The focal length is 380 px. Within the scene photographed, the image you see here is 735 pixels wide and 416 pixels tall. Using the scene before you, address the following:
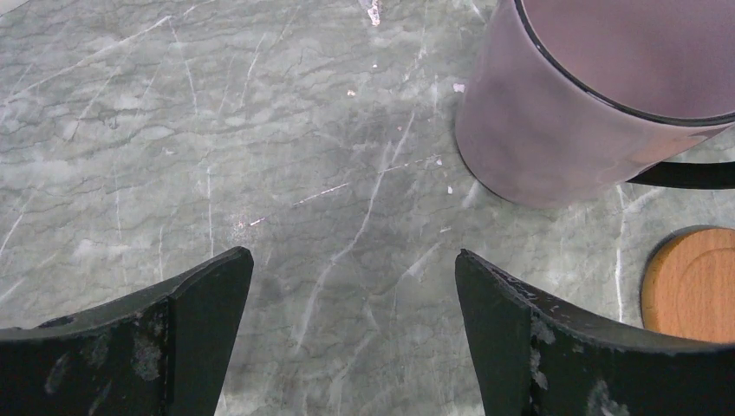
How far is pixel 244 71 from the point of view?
0.204 metres

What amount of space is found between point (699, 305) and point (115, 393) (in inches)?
8.80

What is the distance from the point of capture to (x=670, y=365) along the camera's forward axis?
0.046 m

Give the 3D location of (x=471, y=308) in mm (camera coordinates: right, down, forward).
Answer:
(36, 34, 129)

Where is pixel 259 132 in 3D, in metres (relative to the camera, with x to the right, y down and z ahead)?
(-0.055, -0.040, 0.192)

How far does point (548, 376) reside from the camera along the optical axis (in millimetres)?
75

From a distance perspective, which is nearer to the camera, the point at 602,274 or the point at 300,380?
the point at 300,380

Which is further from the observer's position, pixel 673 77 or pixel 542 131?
pixel 673 77

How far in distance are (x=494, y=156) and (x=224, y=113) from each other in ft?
0.448

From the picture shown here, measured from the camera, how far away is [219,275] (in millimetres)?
118

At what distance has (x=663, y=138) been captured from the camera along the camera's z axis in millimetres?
109

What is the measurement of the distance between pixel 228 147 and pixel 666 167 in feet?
0.671

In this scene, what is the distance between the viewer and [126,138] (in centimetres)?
18.7

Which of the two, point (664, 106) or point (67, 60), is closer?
point (664, 106)

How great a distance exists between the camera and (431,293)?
17.0 centimetres

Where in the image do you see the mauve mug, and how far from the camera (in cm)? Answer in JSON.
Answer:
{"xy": [555, 113], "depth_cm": 12.0}

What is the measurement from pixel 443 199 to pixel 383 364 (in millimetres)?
82

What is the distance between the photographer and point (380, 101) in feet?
0.663
